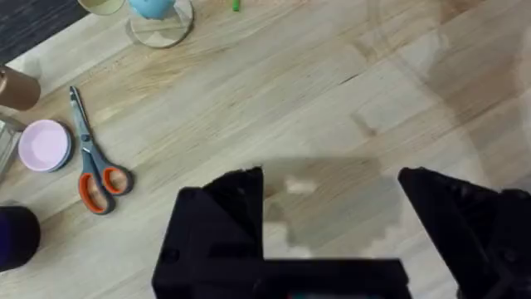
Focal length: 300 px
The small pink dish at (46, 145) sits 46.7 centimetres from the camera.
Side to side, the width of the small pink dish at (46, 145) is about 8.6 centimetres.
